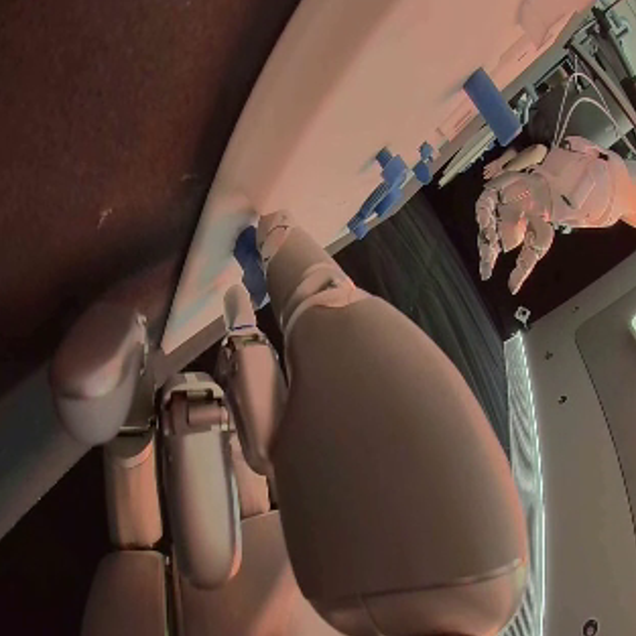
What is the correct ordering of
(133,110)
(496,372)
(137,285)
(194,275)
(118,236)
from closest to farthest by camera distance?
(133,110) < (118,236) < (137,285) < (194,275) < (496,372)

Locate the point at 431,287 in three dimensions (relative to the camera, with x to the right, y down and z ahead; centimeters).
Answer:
(64.6, -14.5, 148.3)

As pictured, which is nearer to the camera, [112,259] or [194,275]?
[112,259]

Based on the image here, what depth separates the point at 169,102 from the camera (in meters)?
0.05

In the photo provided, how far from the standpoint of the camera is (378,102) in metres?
0.08

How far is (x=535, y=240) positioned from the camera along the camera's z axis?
305 mm

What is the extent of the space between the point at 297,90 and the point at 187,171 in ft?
0.12

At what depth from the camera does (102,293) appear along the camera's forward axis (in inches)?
2.89

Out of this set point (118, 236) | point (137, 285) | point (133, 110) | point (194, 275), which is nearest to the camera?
point (133, 110)

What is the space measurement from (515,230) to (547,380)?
206.2 cm

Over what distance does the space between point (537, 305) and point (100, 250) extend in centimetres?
322.8

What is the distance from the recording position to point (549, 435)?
4.332 ft

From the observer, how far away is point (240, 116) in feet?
0.23

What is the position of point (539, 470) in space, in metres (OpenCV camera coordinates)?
(1.331, 0.695, 1.212)

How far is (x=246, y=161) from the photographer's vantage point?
7.6 centimetres

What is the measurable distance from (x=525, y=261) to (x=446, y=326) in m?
1.18

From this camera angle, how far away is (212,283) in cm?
13.8

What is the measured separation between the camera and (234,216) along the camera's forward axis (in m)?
0.10

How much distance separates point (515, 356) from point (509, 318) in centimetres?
43.7

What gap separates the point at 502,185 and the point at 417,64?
35.9cm

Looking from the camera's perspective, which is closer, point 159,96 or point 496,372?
point 159,96

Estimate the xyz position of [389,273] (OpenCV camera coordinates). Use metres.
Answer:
(0.306, -0.157, 1.157)
